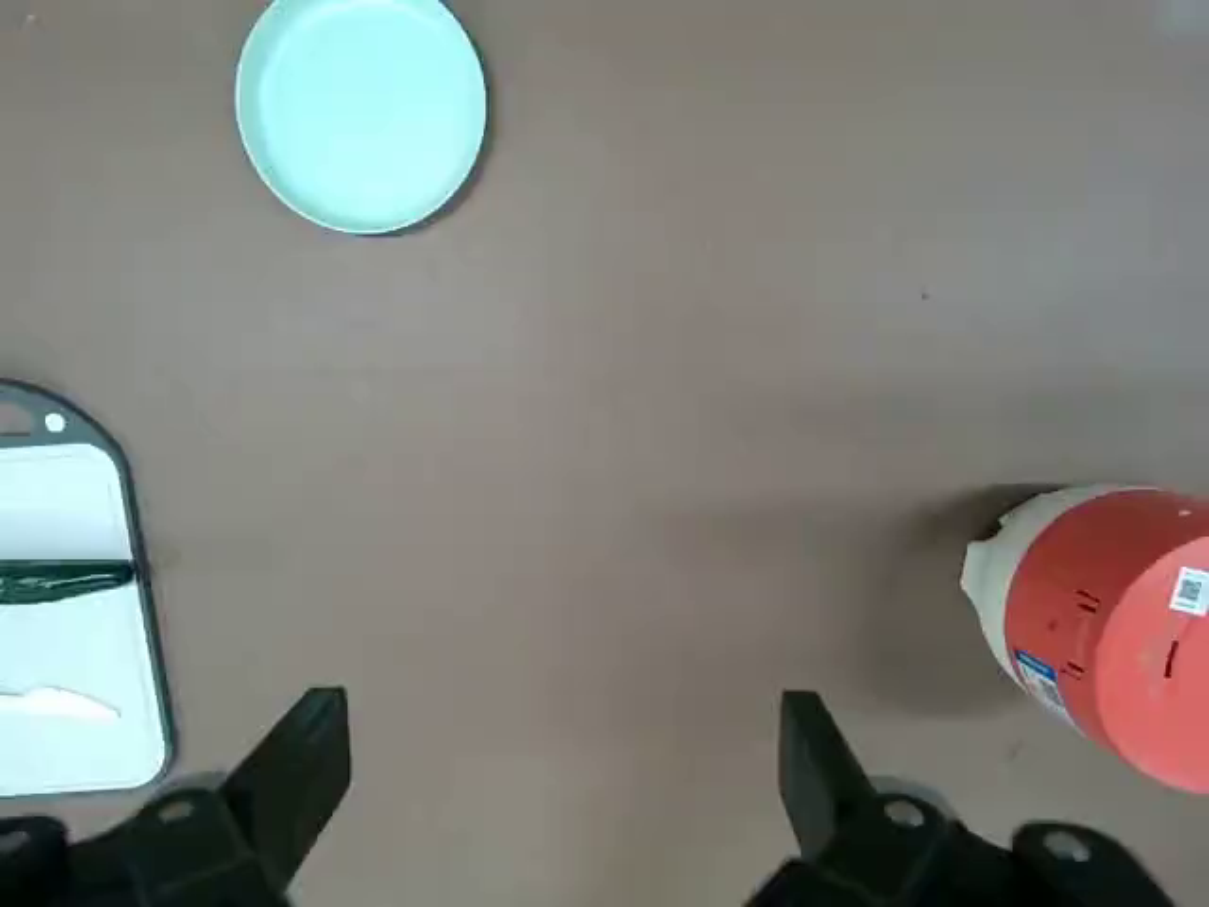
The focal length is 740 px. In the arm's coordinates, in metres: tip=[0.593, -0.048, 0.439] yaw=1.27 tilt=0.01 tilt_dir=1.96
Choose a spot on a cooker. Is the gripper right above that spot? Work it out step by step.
Cooker: pixel (1117, 632)
Where the gripper would land: (602, 461)
Offset right in the picture: about 0.305 m
Offset up in the picture: about -0.082 m
Picture right, in the arm's axes = (cos(yaw), sin(yaw)) = (cos(1.27), sin(1.27)) = (0.296, 0.955)
Picture up, in the arm's axes = (-sin(yaw), cos(yaw)) = (-0.955, 0.296)
Move = offset right * picture right + offset up * picture up = 0.305 * (0.296, 0.955) + (-0.082) * (-0.955, 0.296) = (0.169, 0.267) m
Target = tip + move = (0.593, -0.048) + (0.169, 0.267) = (0.762, 0.219) m
Length of the move = sqrt(0.169^2 + 0.267^2) = 0.316 m
Lined up (within 0.02 m)? 0.316 >= 0.02, so no
